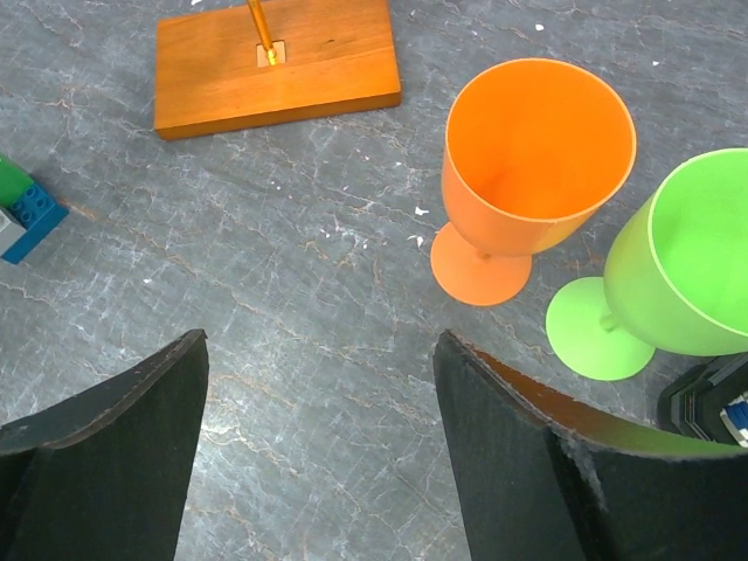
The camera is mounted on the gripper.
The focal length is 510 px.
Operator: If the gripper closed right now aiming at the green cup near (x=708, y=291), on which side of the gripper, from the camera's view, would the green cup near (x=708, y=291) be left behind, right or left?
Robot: right
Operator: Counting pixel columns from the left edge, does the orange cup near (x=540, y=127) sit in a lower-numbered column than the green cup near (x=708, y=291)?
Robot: yes
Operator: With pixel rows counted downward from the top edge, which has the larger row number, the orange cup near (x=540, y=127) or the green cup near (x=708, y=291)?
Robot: the green cup
